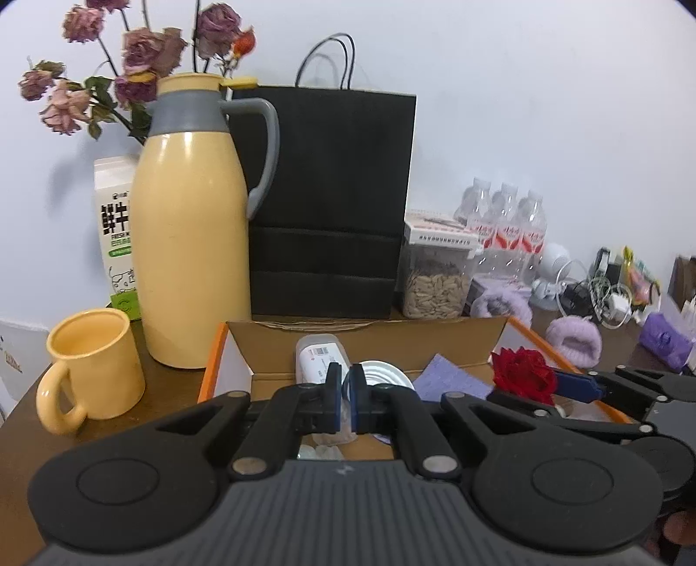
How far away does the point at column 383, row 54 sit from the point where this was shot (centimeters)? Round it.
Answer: 43
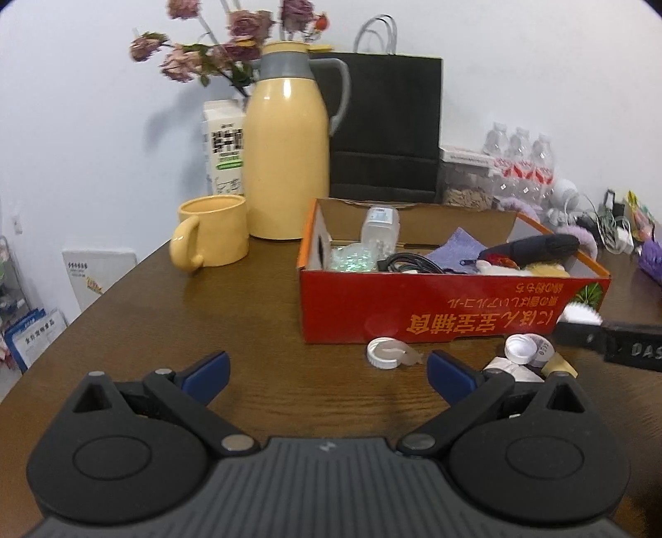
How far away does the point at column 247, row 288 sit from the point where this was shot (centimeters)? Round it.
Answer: 34
